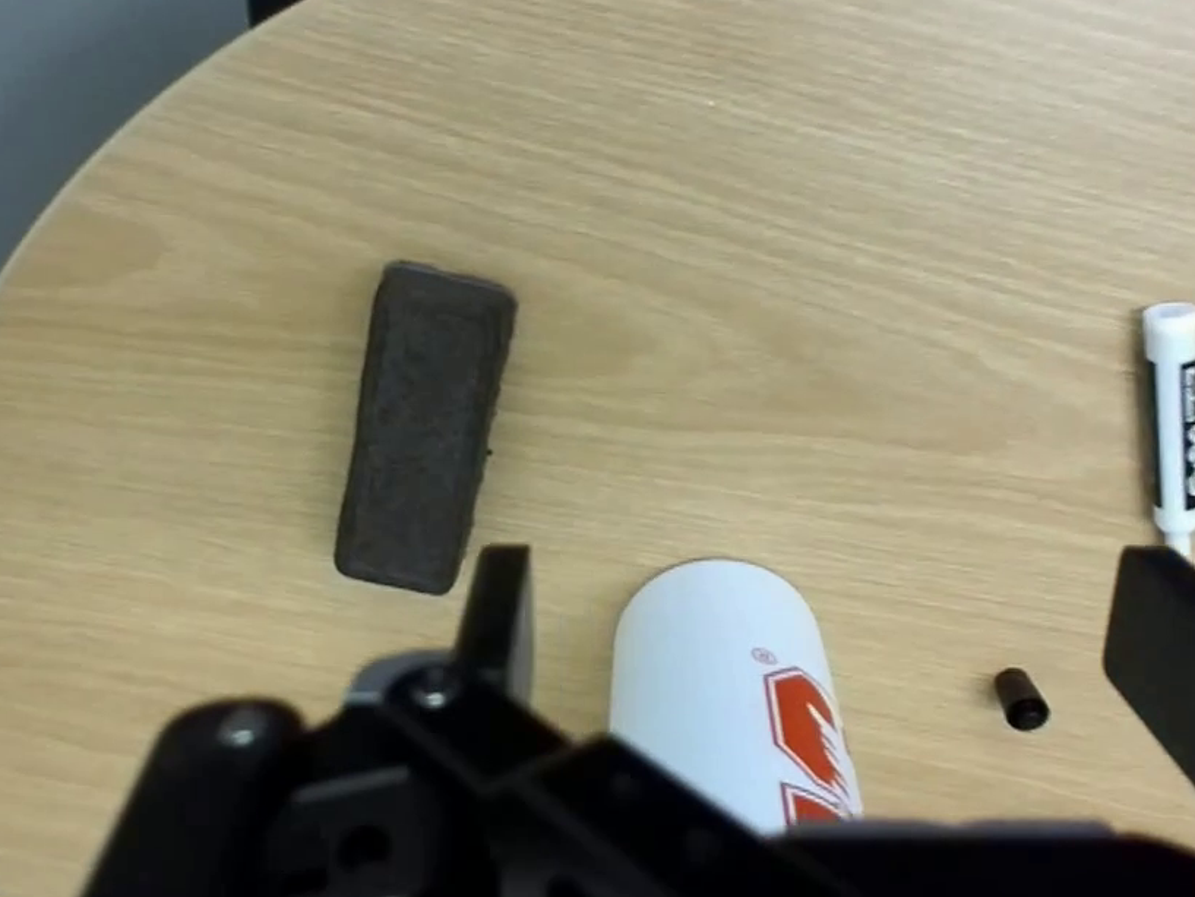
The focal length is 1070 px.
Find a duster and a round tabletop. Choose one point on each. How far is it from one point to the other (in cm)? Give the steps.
Duster: at (424, 426), depth ≈ 40.5 cm
Round tabletop: at (812, 155), depth ≈ 38.7 cm
Difference in the image plane ≈ 17.3 cm
Depth difference = 40.5 - 38.7 = 1.8 cm
Straight-line distance = √(difference in the image plane² + depth difference²) = √(17.3² + 1.8²) = 17.4 cm
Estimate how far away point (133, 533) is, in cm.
46.2
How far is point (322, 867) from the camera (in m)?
0.112
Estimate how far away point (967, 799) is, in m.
0.506
